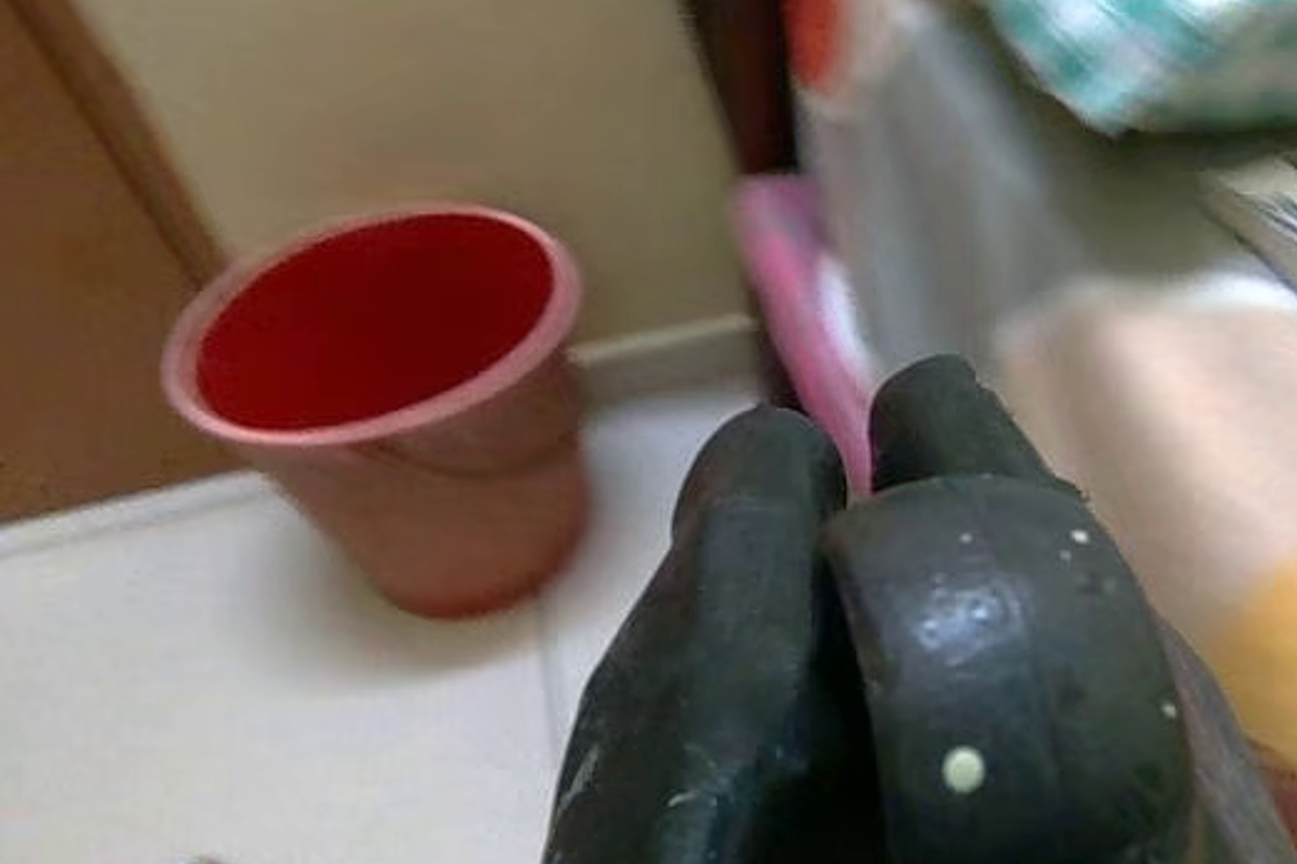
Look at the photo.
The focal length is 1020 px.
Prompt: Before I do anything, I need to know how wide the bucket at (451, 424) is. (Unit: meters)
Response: It measures about 0.340 meters.

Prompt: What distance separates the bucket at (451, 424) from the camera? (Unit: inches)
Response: 29.4 inches from the camera.

